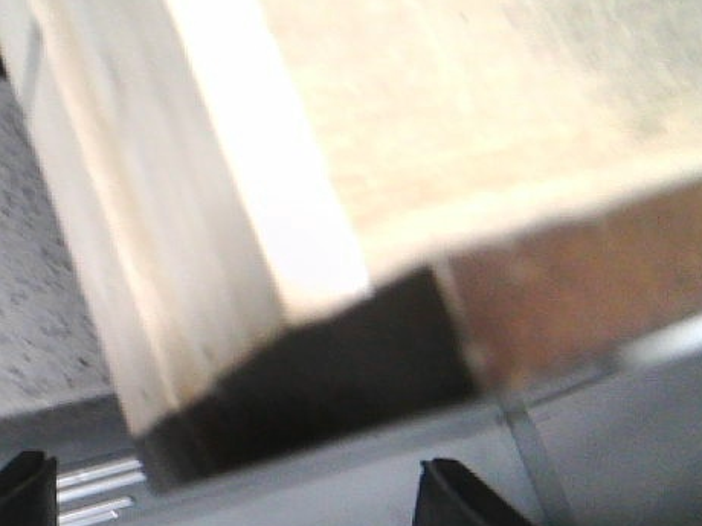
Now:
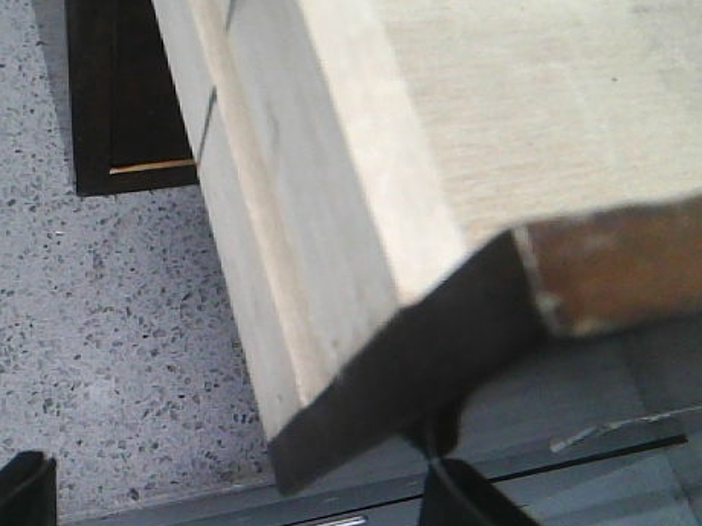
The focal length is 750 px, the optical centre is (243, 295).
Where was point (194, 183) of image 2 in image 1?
out of view
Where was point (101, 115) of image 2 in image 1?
out of view
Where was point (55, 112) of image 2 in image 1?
out of view
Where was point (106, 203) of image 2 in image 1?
out of view
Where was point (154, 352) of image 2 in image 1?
out of view
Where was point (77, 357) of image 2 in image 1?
out of view
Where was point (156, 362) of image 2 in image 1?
out of view
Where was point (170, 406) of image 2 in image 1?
out of view
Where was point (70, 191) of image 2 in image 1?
out of view
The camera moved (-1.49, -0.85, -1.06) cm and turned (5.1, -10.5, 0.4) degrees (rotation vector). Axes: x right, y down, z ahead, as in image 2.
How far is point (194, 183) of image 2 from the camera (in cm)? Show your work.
In image 1: out of view, so can't triangulate
Depth by eye: about 28.0 cm
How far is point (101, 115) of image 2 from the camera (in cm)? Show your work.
In image 1: out of view, so can't triangulate
Depth by eye: about 24.0 cm
